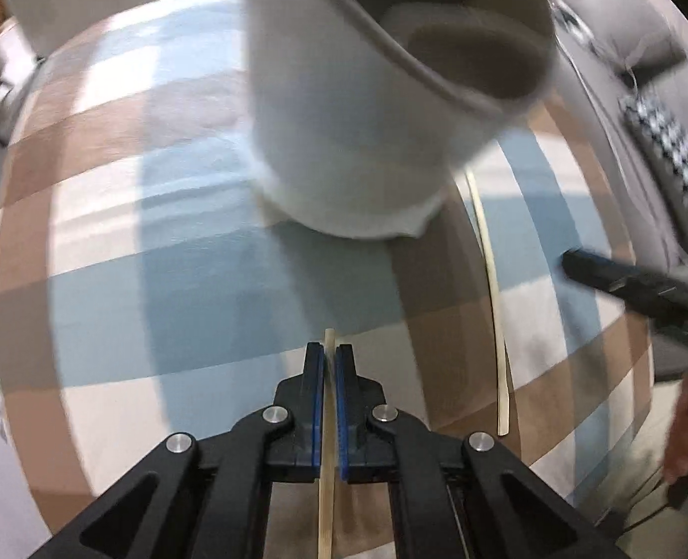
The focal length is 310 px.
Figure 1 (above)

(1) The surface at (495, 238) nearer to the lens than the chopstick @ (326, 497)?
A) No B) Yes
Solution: A)
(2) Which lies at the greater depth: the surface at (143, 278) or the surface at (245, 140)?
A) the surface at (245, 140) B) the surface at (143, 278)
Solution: A)
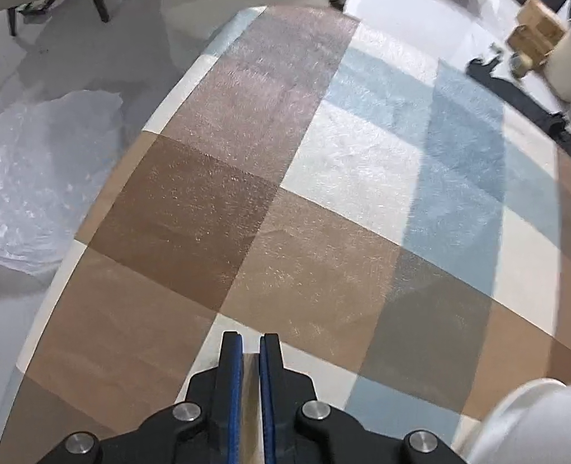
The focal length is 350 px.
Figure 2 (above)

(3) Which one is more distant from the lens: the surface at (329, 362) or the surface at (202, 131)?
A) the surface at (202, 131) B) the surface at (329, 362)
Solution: A)
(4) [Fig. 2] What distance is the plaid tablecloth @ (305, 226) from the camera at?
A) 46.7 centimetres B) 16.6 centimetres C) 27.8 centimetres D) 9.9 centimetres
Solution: B)
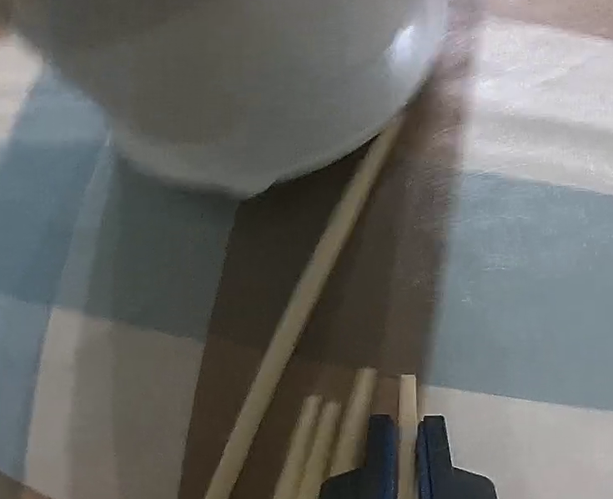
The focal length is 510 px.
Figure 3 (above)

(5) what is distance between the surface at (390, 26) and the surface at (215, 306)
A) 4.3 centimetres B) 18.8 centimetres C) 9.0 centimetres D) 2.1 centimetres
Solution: C)
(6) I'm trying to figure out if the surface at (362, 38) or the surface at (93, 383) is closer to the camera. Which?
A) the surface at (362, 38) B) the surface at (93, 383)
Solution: A)
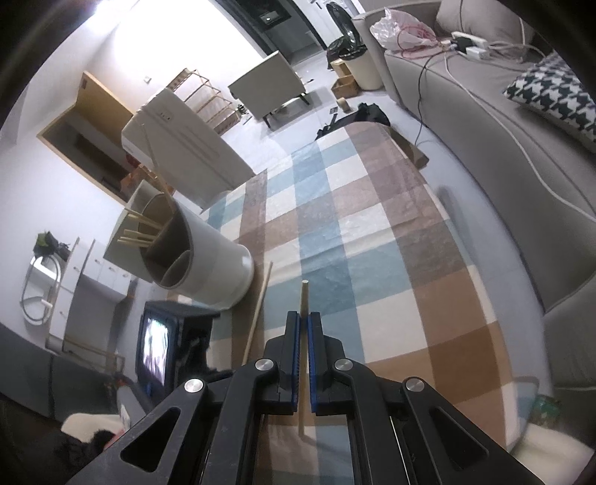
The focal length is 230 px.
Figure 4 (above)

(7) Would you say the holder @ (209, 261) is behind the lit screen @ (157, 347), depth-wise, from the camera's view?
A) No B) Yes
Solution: B)
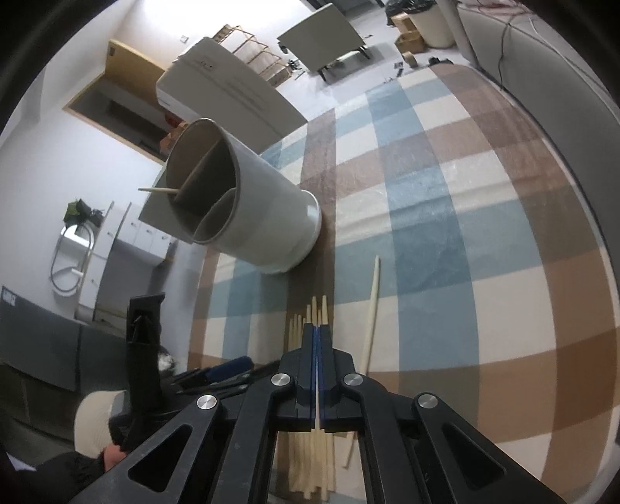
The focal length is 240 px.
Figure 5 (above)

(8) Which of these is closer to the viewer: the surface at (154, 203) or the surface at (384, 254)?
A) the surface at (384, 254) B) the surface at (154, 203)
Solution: A)
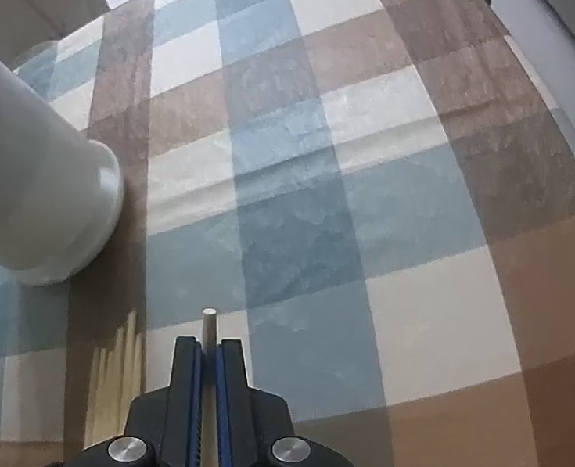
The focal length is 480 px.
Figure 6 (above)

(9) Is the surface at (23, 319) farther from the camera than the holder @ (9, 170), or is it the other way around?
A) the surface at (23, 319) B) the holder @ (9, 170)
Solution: A)
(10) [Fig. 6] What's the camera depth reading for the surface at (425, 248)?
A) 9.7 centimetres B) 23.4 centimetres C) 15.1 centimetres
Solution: B)
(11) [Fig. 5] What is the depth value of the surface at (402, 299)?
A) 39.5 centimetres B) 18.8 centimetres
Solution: B)
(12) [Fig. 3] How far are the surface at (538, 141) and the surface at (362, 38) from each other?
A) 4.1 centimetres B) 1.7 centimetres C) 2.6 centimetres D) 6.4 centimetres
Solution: D)
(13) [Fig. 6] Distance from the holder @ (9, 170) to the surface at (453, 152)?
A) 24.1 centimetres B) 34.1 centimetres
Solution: A)
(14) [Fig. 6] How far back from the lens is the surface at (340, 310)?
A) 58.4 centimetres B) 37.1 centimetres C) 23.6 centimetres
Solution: C)
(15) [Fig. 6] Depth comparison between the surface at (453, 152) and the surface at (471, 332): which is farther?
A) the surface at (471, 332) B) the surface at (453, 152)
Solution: B)
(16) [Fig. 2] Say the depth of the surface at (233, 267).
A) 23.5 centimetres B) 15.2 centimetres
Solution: B)
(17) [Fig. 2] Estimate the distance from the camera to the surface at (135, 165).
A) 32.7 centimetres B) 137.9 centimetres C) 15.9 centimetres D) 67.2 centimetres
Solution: C)
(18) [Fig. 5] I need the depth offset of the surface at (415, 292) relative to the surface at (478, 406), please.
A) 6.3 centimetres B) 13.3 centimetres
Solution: A)
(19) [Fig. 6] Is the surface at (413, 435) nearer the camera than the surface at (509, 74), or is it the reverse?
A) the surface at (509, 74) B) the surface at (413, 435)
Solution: B)
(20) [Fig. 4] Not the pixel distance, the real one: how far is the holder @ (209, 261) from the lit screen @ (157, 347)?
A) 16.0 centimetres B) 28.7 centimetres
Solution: A)
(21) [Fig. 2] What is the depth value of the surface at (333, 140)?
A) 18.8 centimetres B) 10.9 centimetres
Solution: A)
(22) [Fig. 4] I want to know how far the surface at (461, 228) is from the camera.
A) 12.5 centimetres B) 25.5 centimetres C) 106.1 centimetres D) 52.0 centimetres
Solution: D)
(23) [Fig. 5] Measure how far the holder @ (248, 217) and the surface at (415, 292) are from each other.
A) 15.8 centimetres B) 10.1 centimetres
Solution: A)
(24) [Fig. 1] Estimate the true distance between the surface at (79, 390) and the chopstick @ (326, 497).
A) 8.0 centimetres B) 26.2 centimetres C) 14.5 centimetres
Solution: C)
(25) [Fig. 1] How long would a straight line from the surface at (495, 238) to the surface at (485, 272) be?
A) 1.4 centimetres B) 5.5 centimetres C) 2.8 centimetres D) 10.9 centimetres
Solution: C)
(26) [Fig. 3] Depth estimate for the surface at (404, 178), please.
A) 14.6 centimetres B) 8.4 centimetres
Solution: A)
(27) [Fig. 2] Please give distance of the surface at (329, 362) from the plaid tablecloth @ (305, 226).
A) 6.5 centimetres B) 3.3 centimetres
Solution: A)
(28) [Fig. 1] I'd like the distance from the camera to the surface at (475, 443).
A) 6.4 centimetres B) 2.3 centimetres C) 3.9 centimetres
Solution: A)
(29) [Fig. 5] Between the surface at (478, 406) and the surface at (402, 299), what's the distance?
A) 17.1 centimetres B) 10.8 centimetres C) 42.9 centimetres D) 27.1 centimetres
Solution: B)
